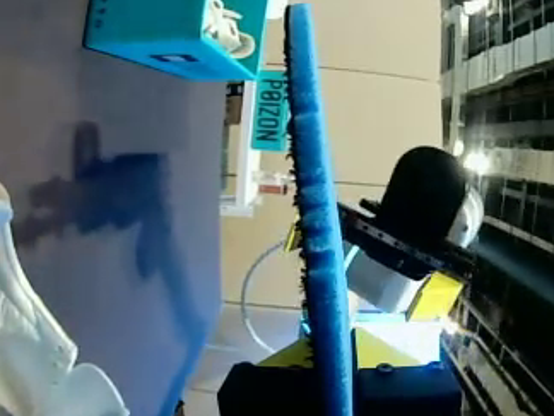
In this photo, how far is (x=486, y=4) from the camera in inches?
249.51

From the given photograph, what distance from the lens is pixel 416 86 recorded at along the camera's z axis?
2.266 metres

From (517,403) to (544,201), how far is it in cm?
380.5

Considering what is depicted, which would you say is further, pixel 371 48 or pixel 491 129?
pixel 491 129

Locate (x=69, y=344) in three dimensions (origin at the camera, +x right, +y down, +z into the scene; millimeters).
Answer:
(-127, 81, 179)

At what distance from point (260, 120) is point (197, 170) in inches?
40.17

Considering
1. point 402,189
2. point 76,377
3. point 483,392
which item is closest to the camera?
point 76,377

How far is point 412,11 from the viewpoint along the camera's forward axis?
2.223 metres

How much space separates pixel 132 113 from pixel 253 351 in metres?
2.118

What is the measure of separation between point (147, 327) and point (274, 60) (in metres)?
2.141

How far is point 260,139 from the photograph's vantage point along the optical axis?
1.781 metres

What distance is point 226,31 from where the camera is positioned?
49.7 cm

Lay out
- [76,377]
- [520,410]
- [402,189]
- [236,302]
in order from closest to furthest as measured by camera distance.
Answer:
[76,377], [402,189], [236,302], [520,410]

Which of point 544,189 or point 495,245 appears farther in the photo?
point 495,245

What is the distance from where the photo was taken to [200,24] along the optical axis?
303 millimetres

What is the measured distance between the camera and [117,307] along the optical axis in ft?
1.508

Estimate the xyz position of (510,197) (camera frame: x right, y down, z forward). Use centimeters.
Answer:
(452.8, -16.3, 601.5)

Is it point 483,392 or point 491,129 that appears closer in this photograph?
point 483,392

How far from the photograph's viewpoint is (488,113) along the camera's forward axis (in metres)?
6.701

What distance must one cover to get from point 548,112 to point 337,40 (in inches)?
200.17

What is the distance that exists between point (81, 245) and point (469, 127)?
8.565 meters

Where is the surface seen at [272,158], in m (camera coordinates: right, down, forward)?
(-0.030, -0.309, 2.258)

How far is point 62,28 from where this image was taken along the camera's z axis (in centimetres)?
27.7
